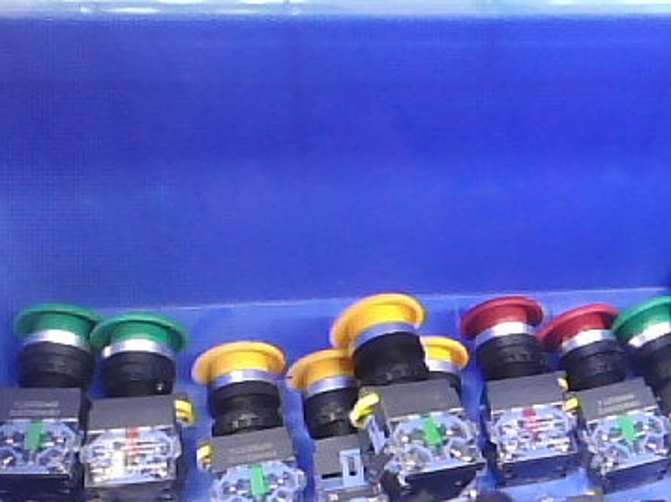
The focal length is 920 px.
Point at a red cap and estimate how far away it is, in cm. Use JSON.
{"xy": [598, 315], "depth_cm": 40.0}
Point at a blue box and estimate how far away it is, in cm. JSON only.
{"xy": [231, 165], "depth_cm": 35.2}
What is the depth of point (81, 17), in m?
0.296
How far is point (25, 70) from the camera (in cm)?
30.8
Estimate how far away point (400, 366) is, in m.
0.349
